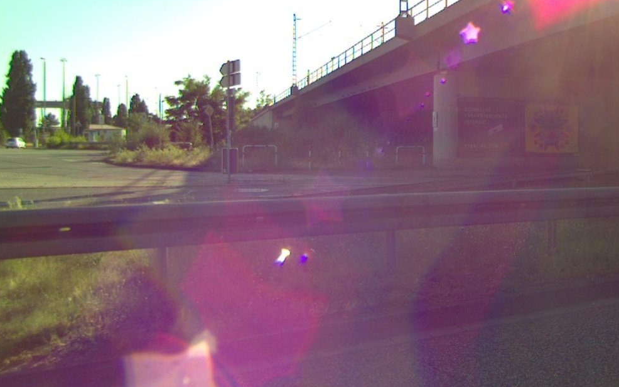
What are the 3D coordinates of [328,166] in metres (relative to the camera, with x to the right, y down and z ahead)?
(0.87, -1.19, 27.90)

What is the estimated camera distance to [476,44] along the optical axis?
26576 mm

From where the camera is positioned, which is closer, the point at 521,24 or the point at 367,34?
the point at 521,24

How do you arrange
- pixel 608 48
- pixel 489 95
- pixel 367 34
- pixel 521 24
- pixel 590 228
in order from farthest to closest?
pixel 367 34
pixel 489 95
pixel 608 48
pixel 521 24
pixel 590 228

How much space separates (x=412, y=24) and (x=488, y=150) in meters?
7.23

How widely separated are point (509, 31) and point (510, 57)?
5.04 m

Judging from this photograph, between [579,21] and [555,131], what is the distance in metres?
13.9

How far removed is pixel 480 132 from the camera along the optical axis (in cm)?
3017

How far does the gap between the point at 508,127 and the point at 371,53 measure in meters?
10.2

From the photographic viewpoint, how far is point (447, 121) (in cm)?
2965

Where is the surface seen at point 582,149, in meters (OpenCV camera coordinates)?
(15.01, -2.25, 32.29)

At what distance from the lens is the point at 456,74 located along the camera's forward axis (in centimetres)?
2954

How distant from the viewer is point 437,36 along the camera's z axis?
29830 millimetres

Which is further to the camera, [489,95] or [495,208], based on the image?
[489,95]

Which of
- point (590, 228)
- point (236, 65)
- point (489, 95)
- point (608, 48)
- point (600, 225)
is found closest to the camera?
point (590, 228)

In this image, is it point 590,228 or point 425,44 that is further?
point 425,44

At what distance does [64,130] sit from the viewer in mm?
81502

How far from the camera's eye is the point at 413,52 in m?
35.4

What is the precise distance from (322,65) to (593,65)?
2701 centimetres

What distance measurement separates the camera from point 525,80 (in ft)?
101

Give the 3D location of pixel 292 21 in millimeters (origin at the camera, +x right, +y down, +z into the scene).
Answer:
(-1889, -18992, 70563)

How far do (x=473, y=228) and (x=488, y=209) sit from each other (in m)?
2.22

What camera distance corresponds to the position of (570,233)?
7298 millimetres
